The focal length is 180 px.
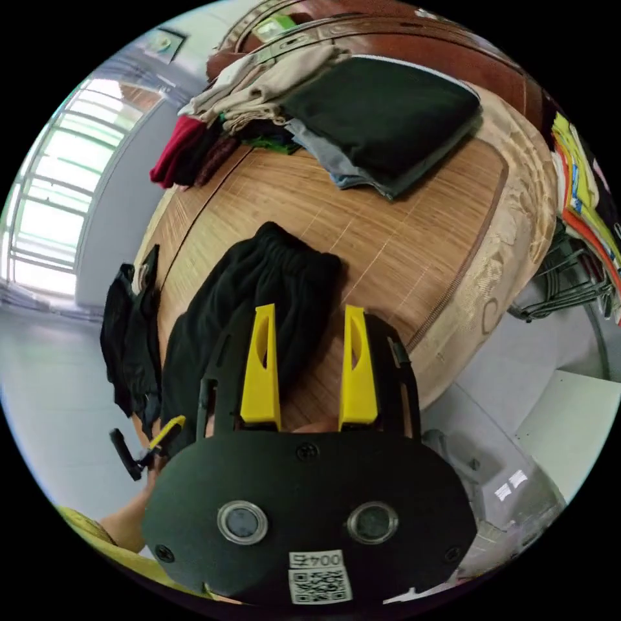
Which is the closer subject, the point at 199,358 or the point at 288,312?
the point at 288,312

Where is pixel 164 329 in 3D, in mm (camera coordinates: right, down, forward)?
(-486, 44, 474)

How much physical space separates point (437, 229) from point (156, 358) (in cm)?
79.4

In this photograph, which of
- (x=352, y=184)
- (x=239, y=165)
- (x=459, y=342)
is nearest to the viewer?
(x=459, y=342)

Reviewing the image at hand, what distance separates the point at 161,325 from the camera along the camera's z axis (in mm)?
489

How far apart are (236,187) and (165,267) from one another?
39.8 centimetres

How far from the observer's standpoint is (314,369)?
0.784ft

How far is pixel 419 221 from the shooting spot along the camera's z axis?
20.5 centimetres

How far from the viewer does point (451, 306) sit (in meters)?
0.18

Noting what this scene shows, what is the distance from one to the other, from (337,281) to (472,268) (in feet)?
0.61

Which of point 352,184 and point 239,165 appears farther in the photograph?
point 239,165

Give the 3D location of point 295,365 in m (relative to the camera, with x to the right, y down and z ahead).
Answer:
(-0.020, 0.059, 0.210)

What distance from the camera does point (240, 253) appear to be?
25.0 cm

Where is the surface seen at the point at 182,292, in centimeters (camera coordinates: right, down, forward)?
(-37.0, -6.8, 43.4)

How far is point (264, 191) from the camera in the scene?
1.111 feet

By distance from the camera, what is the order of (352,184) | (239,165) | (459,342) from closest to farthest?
(459,342), (352,184), (239,165)

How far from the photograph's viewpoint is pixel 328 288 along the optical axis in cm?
21.5

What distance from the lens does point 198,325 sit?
1.052ft

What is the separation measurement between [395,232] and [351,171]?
105mm

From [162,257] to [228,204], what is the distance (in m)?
0.42

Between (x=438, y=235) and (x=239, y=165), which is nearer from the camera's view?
(x=438, y=235)

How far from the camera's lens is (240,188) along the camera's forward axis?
15.01 inches

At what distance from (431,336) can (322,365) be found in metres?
0.14
